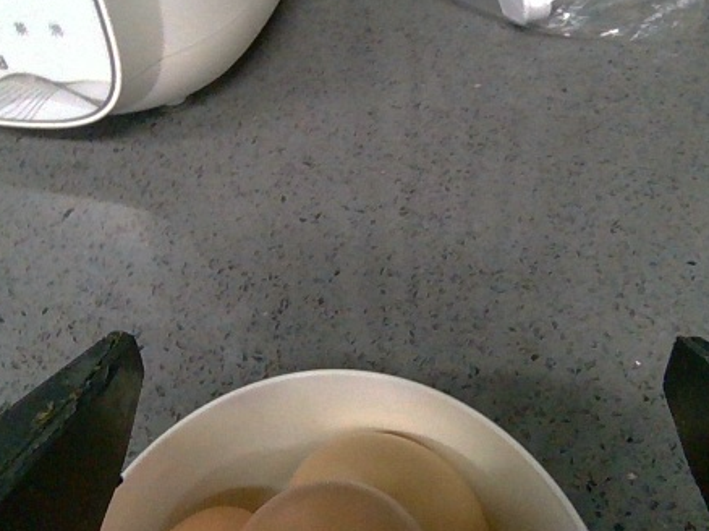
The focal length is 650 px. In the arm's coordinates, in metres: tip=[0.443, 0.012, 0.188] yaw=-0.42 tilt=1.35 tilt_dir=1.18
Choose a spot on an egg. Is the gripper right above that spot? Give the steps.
Egg: pixel (392, 463)
Spot straight below the gripper: (409, 511)
Gap right in the picture: about -0.004 m
Gap up in the picture: about 0.010 m
Picture right, in the arm's axes = (cos(yaw), sin(yaw)) = (cos(-0.42), sin(-0.42)) = (0.913, -0.408)
Picture up, in the arm's axes = (-sin(yaw), cos(yaw)) = (0.408, 0.913)
Move = gap right * picture right + gap up * picture up = -0.004 * (0.913, -0.408) + 0.010 * (0.408, 0.913) = (0.000, 0.011) m
Target = tip + move = (0.443, 0.012) + (0.000, 0.011) = (0.443, 0.023) m
Distance to move = sqrt(0.000^2 + 0.011^2) = 0.011 m
Lined up (within 0.02 m)? 0.011 < 0.02, so yes
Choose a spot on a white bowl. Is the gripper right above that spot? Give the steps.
White bowl: pixel (237, 447)
Spot straight below the gripper: (409, 511)
Gap right in the picture: about -0.043 m
Gap up in the picture: about 0.019 m
Picture right, in the arm's axes = (cos(yaw), sin(yaw)) = (cos(-0.42), sin(-0.42)) = (0.913, -0.408)
Picture up, in the arm's axes = (-sin(yaw), cos(yaw)) = (0.408, 0.913)
Move = gap right * picture right + gap up * picture up = -0.043 * (0.913, -0.408) + 0.019 * (0.408, 0.913) = (-0.032, 0.035) m
Target = tip + move = (0.443, 0.012) + (-0.032, 0.035) = (0.411, 0.047) m
Distance to move = sqrt((-0.032)^2 + 0.035^2) = 0.047 m
Lined up (within 0.02 m)? 0.047 >= 0.02, so no
